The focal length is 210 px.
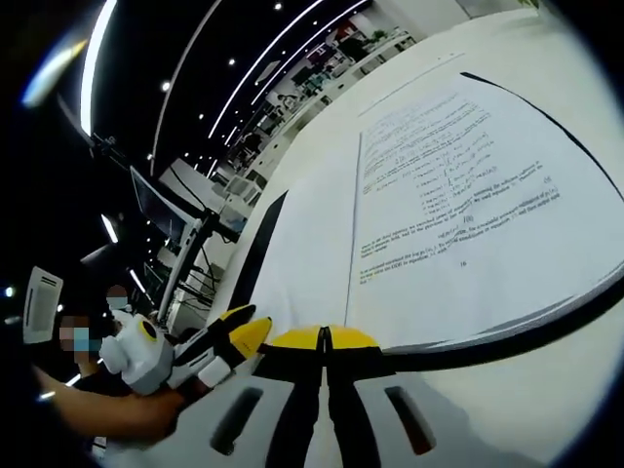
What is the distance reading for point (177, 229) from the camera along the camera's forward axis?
50.3 cm

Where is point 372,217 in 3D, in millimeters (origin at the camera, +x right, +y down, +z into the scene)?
(40, -16, 153)

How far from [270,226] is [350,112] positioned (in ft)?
1.13

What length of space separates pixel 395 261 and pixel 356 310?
3.7 centimetres

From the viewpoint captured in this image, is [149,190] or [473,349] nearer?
[473,349]

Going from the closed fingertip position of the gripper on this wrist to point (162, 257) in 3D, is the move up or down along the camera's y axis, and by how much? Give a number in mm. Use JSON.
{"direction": "down", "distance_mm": 475}

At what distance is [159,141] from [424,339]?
4.77m

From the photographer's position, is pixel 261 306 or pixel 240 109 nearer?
pixel 261 306

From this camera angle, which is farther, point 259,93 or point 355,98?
point 259,93

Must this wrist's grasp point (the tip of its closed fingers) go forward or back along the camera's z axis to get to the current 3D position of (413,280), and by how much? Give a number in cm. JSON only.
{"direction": "back", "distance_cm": 2.7}

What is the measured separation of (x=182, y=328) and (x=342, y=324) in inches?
66.82

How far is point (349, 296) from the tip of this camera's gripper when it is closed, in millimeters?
29

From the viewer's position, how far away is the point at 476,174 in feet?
0.31

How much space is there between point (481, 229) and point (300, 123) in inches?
126.15

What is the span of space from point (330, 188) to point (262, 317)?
17.2 cm

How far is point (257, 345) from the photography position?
6.79 inches

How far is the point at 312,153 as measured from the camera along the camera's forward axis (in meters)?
0.47

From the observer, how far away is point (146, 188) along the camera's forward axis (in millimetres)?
371

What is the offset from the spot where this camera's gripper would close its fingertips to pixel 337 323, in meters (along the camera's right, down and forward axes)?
(0.007, -0.008, -0.003)

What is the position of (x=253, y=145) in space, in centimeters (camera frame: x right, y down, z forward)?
(-158.4, -223.2, 440.1)

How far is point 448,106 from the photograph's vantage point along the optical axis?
146 mm

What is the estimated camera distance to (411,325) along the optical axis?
0.280 ft

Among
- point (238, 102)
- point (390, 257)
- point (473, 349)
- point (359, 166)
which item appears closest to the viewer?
point (473, 349)

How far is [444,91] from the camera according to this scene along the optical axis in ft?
0.54

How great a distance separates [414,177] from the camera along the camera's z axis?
13.8 cm

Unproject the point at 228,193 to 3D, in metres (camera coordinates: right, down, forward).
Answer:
(-1.585, -0.787, 3.264)

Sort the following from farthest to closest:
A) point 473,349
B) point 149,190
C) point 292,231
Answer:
point 149,190 → point 292,231 → point 473,349
